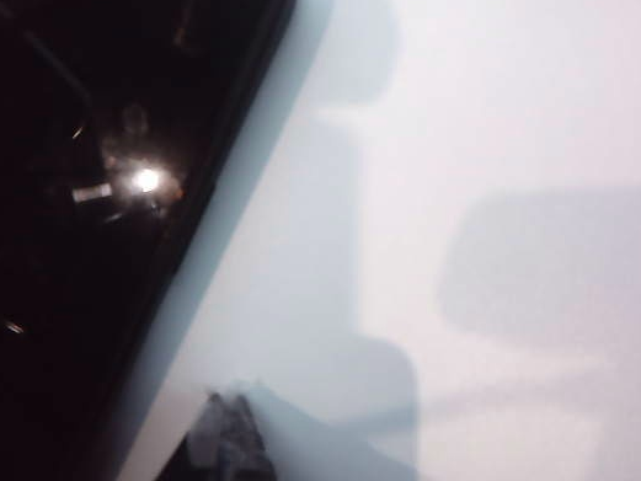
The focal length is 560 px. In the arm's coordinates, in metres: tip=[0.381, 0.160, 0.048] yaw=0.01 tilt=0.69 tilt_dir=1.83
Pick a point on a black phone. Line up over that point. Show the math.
Black phone: pixel (76, 41)
Going straight down, the gripper lands at: (245, 382)
Error right in the picture ≈ -0.030 m
Error up in the picture ≈ 0.064 m
Picture right, in the arm's axes = (cos(yaw), sin(yaw)) = (cos(0.01), sin(0.01)) = (1.000, 0.010)
Picture up, in the arm's axes = (-sin(yaw), cos(yaw)) = (-0.010, 1.000)
Move = error right × picture right + error up × picture up = -0.030 × (1.000, 0.010) + 0.064 × (-0.010, 1.000) = (-0.031, 0.064) m
Goal = tip + move = (0.381, 0.160) + (-0.031, 0.064) = (0.350, 0.224) m
Length of the move = √((-0.031)² + 0.064²) = 0.071 m
Lined up before the move (within 0.02 m)? 0.071 ≥ 0.02, so no
